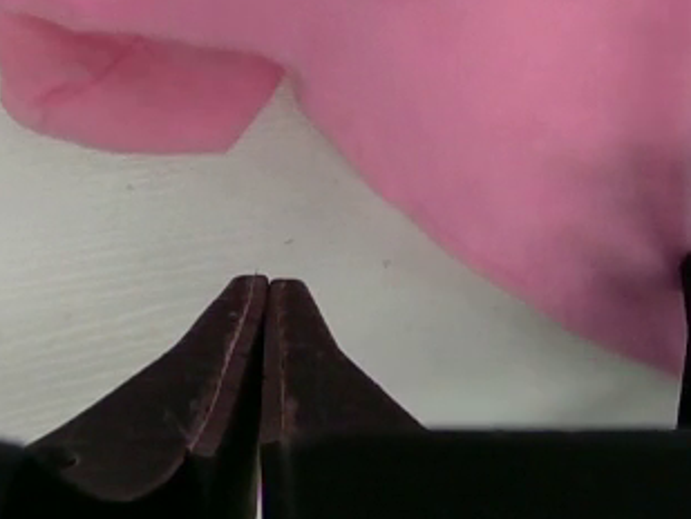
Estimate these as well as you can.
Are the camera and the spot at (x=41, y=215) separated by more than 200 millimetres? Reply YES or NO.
YES.
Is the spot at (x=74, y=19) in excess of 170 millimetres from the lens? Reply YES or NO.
YES.
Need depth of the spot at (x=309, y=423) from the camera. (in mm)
About 85 millimetres.
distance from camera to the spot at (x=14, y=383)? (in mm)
About 278 millimetres.
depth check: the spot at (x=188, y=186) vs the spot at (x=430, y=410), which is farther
The spot at (x=430, y=410).
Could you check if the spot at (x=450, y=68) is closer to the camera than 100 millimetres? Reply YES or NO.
NO.
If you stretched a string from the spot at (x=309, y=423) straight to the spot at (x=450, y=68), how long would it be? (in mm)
About 197 millimetres.
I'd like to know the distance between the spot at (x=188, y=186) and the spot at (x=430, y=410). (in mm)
About 132 millimetres.
